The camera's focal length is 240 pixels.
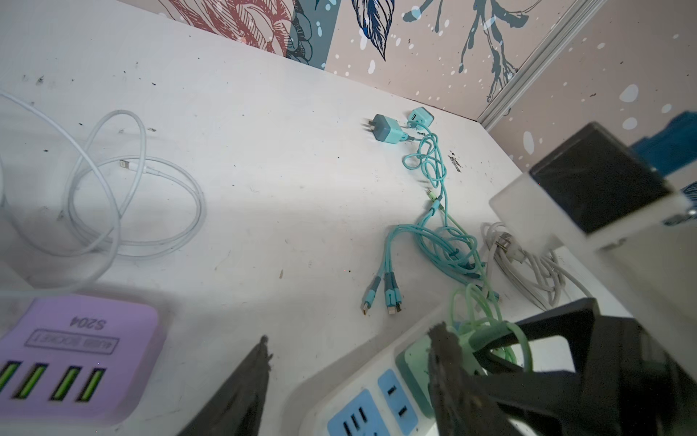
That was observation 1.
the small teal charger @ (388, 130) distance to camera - 41.6 centimeters
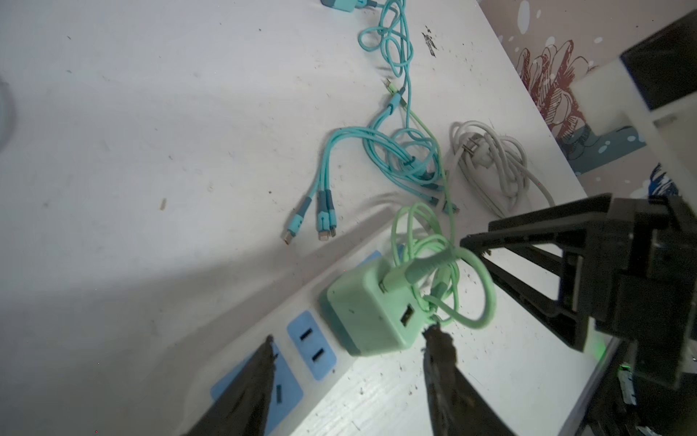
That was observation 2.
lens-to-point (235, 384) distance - 7.1 centimeters
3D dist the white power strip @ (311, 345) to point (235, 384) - 7.5 centimeters
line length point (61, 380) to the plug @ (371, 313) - 14.8 centimeters
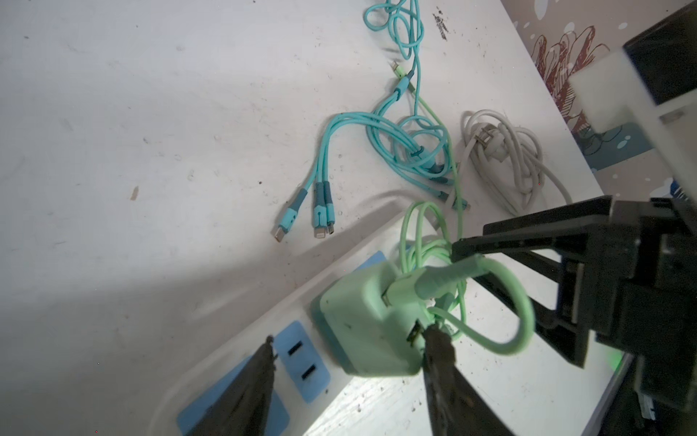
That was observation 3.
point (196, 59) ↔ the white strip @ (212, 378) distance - 19.1 centimeters
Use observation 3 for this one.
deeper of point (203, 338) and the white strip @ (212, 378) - Point (203, 338)
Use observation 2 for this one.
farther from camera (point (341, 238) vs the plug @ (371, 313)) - Point (341, 238)
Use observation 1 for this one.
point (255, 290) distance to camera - 19.8 centimeters
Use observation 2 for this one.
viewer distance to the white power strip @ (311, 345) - 14.1 centimeters
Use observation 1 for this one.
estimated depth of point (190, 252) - 19.5 centimeters
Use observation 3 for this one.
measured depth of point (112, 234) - 12.6 centimeters
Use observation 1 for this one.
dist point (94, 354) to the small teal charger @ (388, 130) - 40.5 centimeters
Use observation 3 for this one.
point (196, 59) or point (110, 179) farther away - Point (196, 59)
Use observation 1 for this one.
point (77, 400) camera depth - 10.9 centimeters
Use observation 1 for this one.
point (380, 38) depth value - 54.6 centimeters
